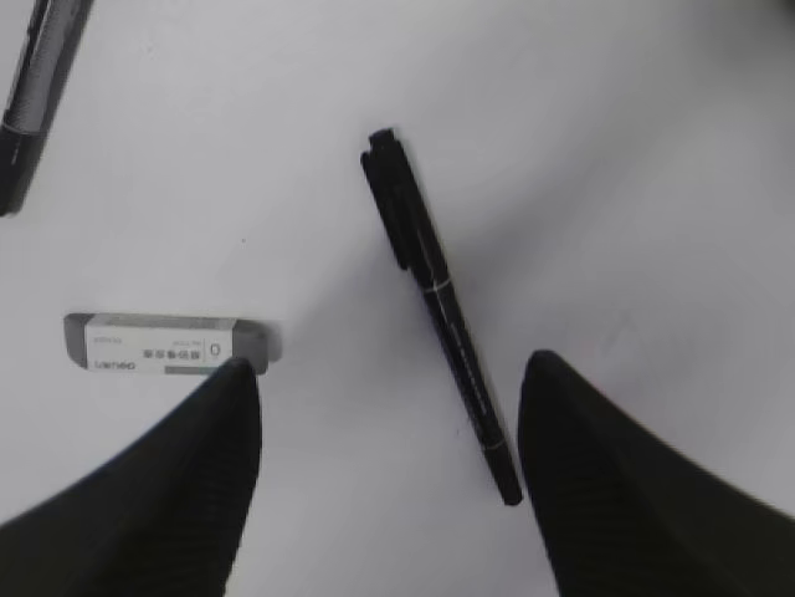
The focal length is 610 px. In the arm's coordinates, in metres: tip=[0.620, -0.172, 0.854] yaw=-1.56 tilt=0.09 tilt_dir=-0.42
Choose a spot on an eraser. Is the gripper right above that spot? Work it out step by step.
Eraser: at (167, 345)
Spot straight below the gripper: (380, 271)
Gap right in the picture ~ -0.066 m
Gap up in the picture ~ -0.020 m
Picture right, in the arm's axes = (cos(yaw), sin(yaw)) = (cos(-1.56), sin(-1.56)) = (0.011, -1.000)
Picture up, in the arm's axes = (-sin(yaw), cos(yaw)) = (1.000, 0.011)
Move = gap right * picture right + gap up * picture up = -0.066 * (0.011, -1.000) + (-0.020) * (1.000, 0.011) = (-0.021, 0.066) m
Goal = tip + move = (0.620, -0.172) + (-0.021, 0.066) = (0.599, -0.106) m
Length of the move = sqrt((-0.021)**2 + 0.066**2) = 0.069 m
Lined up (within 0.02 m)? 0.069 >= 0.02, so no
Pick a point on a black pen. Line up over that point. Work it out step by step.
Black pen: at (395, 192)
Spot straight below the gripper: (380, 271)
Gap right in the picture ~ 0.004 m
Gap up in the picture ~ 0.027 m
Picture right, in the arm's axes = (cos(yaw), sin(yaw)) = (cos(-1.56), sin(-1.56)) = (0.011, -1.000)
Picture up, in the arm's axes = (-sin(yaw), cos(yaw)) = (1.000, 0.011)
Move = gap right * picture right + gap up * picture up = 0.004 * (0.011, -1.000) + 0.027 * (1.000, 0.011) = (0.027, -0.004) m
Goal = tip + move = (0.620, -0.172) + (0.027, -0.004) = (0.647, -0.176) m
Length of the move = sqrt(0.027**2 + (-0.004)**2) = 0.027 m
Lined up before the move (within 0.02 m)? 0.027 >= 0.02, so no
